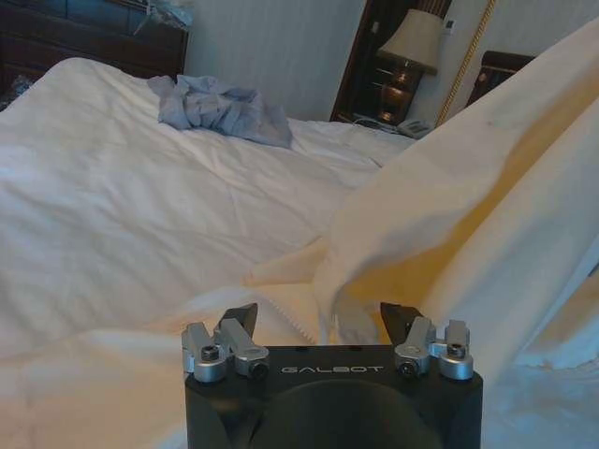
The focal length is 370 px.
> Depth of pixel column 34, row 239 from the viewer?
0.42 metres.
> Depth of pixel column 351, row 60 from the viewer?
3.58 metres.
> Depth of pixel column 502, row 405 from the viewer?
0.41 metres.
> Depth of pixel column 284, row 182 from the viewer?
0.82 metres.
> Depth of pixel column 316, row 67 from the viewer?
3.60 metres.
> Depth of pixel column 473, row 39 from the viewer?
2.30 metres.
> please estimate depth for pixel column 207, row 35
3.14 metres.
